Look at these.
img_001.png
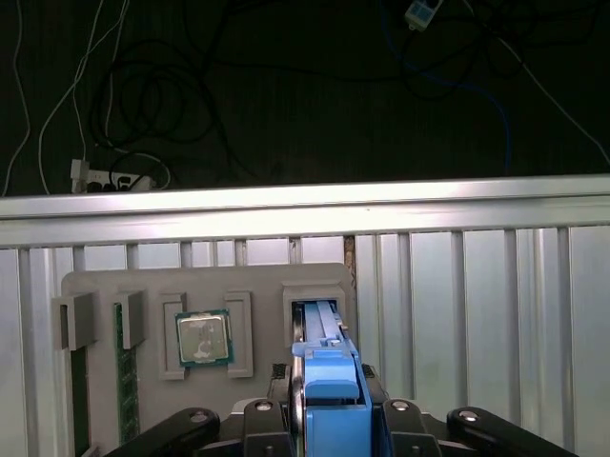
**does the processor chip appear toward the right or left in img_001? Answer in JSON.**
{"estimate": "left"}

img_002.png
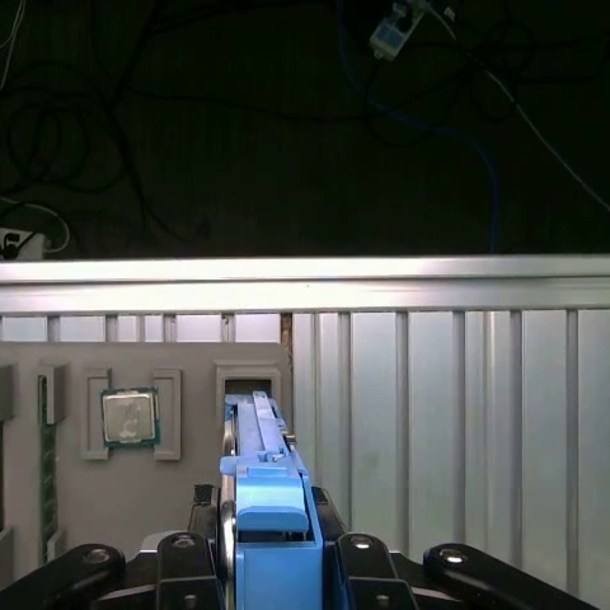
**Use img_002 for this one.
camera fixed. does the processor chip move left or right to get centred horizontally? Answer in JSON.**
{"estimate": "right"}

